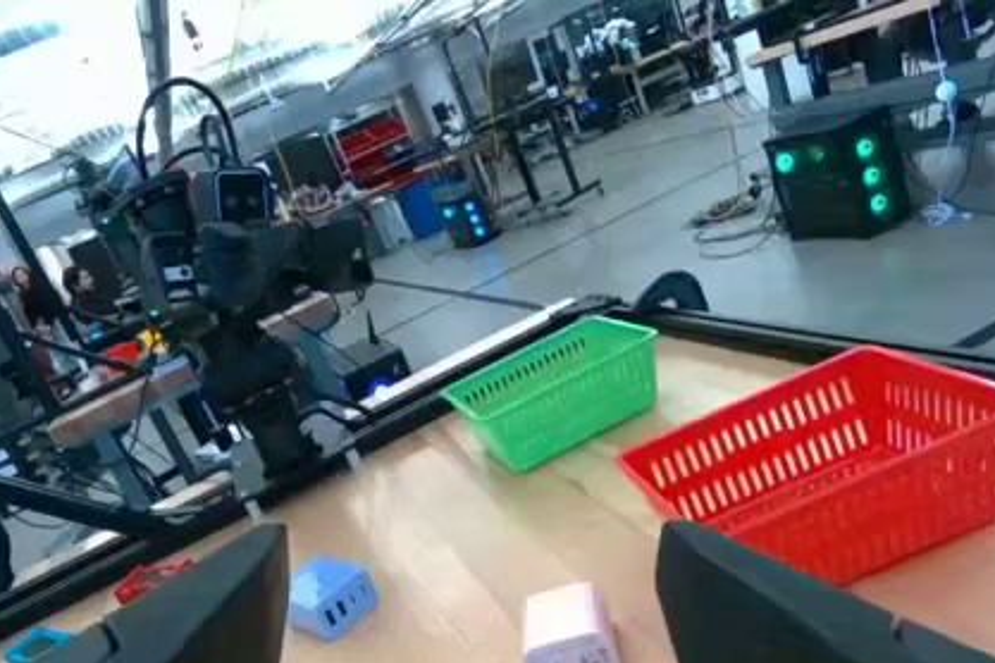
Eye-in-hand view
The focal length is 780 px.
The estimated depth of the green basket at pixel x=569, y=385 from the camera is 0.58 metres.
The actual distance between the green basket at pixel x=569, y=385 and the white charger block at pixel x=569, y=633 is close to 0.26 metres.
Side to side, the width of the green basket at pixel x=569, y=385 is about 0.15 metres.
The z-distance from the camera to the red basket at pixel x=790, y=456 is 0.42 metres.
